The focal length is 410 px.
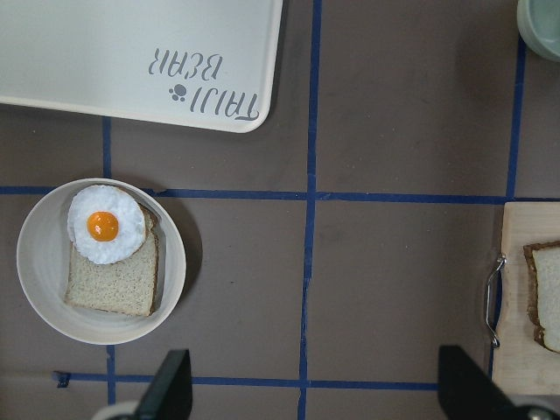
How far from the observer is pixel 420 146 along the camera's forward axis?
47.8cm

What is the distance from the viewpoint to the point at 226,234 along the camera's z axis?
495mm

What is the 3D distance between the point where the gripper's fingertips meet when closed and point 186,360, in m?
0.049

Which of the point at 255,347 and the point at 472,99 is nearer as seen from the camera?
the point at 472,99

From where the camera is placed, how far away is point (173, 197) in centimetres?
49.1

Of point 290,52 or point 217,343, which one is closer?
point 290,52

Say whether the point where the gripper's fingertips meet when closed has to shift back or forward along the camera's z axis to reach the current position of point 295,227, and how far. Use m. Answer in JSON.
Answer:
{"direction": "forward", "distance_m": 0.332}

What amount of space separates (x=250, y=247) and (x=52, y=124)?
0.277 meters

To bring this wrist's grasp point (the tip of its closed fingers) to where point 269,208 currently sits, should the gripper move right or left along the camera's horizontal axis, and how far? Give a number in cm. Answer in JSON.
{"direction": "left", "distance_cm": 2.7}

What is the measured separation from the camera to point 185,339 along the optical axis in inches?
20.15

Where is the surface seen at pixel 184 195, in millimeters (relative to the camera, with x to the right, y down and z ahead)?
(-118, -17, 490)

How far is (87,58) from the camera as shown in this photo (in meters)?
0.469

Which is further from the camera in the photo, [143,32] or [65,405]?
[65,405]

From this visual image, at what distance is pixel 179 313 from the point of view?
0.508 metres

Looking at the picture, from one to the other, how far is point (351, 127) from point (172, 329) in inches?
13.04

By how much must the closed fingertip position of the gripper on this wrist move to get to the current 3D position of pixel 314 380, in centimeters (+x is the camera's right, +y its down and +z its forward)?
(3.0, 15.8, 35.5)

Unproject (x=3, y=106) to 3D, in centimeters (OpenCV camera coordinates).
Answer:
(-33.0, -12.3, 48.0)

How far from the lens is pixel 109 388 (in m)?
0.522

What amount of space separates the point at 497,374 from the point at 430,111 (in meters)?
0.333

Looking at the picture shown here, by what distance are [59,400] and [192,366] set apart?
18.2cm

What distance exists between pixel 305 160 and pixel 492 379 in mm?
358

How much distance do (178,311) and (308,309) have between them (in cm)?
16.2

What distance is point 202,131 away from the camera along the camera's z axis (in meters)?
0.480

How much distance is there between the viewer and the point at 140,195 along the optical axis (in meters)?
0.469

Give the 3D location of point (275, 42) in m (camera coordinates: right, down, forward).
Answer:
(-0.007, -0.188, 0.456)
